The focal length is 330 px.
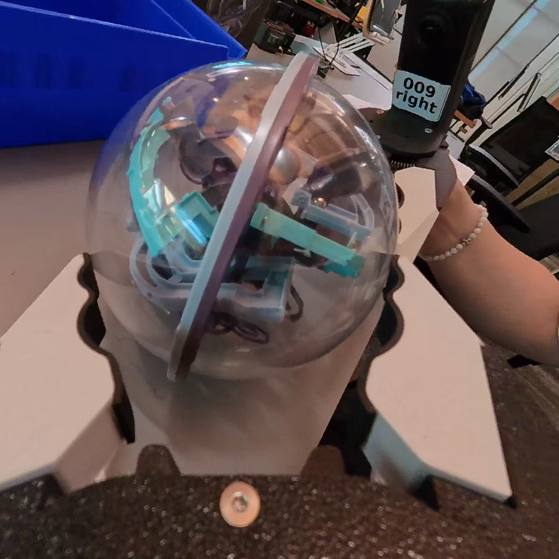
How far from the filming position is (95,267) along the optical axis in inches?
4.80

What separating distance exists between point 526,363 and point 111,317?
1075mm

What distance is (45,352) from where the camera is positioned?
7.5cm

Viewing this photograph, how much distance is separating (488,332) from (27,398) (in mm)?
464

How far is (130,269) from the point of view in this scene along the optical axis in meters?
0.110

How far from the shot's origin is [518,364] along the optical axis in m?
0.988

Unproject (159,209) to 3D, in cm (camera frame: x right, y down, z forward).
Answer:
(-4.2, -2.3, 10.6)

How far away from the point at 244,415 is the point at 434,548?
17.3 centimetres

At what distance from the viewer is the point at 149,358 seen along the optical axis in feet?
0.637

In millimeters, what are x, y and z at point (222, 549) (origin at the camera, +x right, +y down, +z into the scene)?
(-8, 38, 44)

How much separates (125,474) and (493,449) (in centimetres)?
16.0

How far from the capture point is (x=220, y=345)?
0.378 ft

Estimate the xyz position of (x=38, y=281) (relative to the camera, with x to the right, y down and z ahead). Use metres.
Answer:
(-0.149, 0.002, 0.184)

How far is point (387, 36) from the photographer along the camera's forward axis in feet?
4.197

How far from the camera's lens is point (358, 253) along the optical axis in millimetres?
123

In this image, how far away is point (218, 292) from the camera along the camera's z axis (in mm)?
96
